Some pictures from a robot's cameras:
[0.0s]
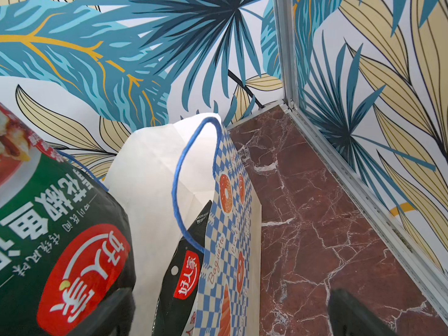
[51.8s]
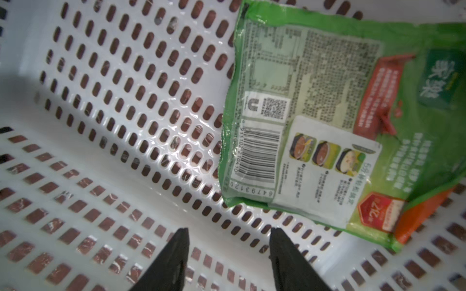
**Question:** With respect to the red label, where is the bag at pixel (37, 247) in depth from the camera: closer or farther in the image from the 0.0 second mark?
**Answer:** Closer

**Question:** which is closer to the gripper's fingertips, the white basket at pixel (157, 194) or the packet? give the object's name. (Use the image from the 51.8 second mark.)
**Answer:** The white basket

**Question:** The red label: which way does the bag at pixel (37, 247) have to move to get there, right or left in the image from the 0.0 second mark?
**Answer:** Right

